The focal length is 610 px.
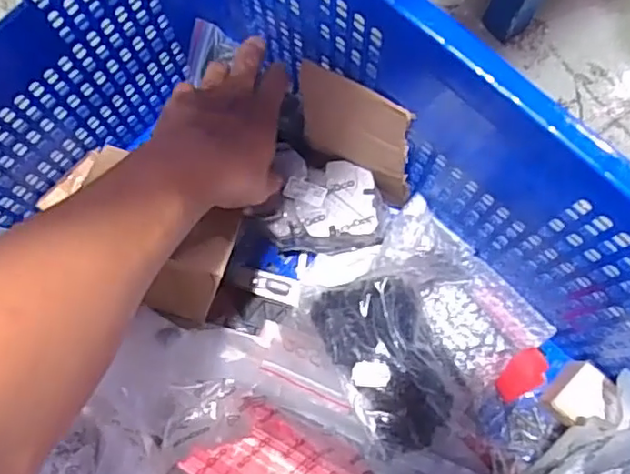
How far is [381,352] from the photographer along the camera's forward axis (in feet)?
1.638

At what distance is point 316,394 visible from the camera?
1.645 feet

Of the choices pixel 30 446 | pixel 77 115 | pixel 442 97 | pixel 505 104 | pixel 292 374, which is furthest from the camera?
pixel 77 115

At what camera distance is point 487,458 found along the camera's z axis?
1.835 feet

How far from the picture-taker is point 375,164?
1.765 ft

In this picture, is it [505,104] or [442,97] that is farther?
[442,97]

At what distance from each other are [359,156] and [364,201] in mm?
42

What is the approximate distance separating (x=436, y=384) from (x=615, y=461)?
155mm

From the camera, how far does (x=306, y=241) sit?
59.0cm

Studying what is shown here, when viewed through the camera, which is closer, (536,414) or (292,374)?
(292,374)

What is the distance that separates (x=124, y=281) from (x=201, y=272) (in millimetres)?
179

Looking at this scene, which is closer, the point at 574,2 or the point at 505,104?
the point at 505,104

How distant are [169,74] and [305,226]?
0.715 feet

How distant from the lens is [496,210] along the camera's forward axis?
1.533ft

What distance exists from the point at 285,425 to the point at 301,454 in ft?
0.078

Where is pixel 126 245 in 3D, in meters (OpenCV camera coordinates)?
(-0.103, 0.005, 0.338)

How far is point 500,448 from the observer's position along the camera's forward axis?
0.575 meters

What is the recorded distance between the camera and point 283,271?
633 mm

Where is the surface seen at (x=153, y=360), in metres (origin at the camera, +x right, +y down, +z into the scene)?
(-0.129, 0.099, 0.492)

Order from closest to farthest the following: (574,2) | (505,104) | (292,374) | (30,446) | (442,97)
1. (30,446)
2. (505,104)
3. (442,97)
4. (292,374)
5. (574,2)

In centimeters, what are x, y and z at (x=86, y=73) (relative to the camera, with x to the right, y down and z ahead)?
(-19.6, -14.1, 53.0)

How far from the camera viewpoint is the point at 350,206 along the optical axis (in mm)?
559

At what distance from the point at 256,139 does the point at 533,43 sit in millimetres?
397
